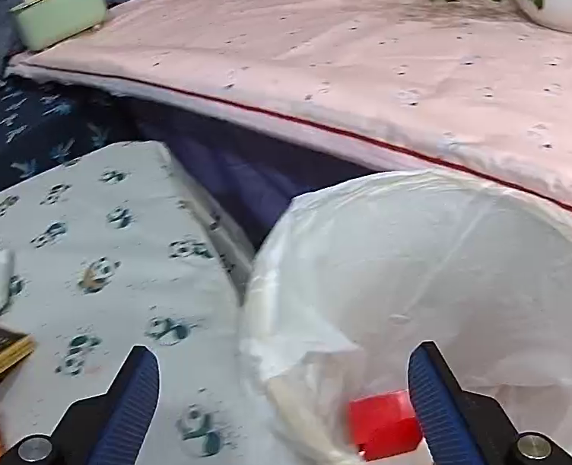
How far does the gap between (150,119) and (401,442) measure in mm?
707

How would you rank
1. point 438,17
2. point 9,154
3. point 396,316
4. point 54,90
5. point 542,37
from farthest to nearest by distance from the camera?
1. point 54,90
2. point 9,154
3. point 438,17
4. point 542,37
5. point 396,316

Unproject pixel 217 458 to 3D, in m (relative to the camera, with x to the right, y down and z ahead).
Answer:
(-0.035, 0.115, 0.220)

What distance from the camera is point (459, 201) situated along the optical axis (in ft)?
1.15

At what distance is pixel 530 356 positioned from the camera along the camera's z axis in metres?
0.36

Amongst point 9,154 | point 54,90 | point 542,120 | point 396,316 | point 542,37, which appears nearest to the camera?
point 542,120

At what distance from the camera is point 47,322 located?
0.31m

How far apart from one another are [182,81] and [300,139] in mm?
184

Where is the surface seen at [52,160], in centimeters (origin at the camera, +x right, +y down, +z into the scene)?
(-41.3, -12.8, 75.4)

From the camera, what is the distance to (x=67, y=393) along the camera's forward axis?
26.3 centimetres

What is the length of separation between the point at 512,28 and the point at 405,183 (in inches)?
15.41

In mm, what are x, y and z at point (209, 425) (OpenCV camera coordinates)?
(-41, 103, 235)

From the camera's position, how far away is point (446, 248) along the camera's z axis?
379 millimetres

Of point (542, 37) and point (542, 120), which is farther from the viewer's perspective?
point (542, 37)

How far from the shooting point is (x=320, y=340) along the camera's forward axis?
1.053 ft

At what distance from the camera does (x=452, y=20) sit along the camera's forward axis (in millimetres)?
589

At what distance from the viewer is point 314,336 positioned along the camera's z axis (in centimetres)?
31.6

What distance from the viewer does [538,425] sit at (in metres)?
0.33

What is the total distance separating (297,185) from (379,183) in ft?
1.23

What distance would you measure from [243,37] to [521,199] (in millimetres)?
473

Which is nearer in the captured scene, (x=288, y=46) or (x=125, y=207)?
(x=125, y=207)

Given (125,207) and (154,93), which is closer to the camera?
(125,207)

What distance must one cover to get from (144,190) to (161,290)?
13.9 cm
